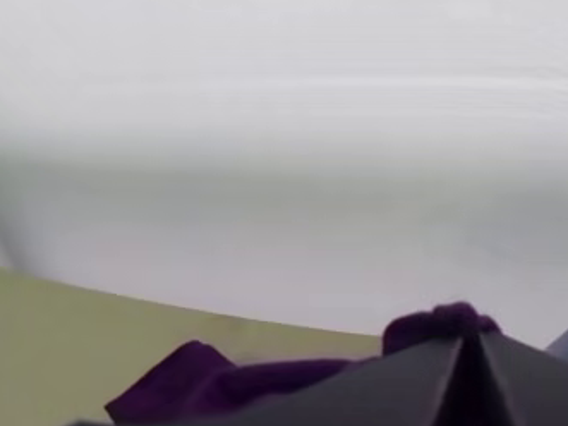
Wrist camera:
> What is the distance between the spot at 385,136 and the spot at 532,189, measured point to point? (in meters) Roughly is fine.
~0.14 meters
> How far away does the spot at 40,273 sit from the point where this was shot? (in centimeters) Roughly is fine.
About 85 centimeters.
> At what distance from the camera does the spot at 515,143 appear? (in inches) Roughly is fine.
Depth: 19 inches.
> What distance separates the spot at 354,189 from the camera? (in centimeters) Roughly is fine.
About 56 centimeters.
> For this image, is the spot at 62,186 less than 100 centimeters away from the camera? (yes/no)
yes
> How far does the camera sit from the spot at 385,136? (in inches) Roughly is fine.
The spot at 385,136 sits about 20 inches away.
